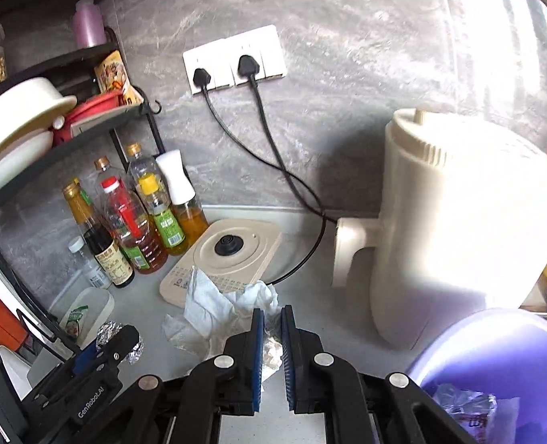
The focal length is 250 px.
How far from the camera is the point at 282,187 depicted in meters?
0.466

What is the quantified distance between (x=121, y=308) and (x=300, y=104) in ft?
1.647

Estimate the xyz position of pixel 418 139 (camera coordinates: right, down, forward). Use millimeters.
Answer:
(106, -63, 152)

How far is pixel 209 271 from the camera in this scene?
415 millimetres

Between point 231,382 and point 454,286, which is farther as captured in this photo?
point 454,286

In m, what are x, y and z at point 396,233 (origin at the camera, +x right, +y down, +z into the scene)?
(0.113, 0.008, 0.206)

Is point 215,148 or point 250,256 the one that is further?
point 215,148

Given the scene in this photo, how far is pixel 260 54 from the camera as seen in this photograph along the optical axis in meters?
0.318

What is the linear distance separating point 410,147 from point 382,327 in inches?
8.54

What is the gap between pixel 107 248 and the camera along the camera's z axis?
0.412 meters

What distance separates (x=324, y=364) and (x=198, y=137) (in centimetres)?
47.6

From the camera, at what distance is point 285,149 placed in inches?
16.44

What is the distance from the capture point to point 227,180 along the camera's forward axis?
0.500m

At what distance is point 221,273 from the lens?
40.5cm

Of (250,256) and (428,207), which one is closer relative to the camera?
(428,207)

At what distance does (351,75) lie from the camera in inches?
11.97

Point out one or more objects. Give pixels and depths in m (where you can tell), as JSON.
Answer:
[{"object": "black rack", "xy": [63, 152]}, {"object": "purple bin", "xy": [510, 376]}, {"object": "foil", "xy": [109, 332], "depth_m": 0.167}, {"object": "cream appliance", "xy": [462, 232], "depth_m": 0.145}, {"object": "crumpled white tissue", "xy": [221, 304]}]

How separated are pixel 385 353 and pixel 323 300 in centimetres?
12.6
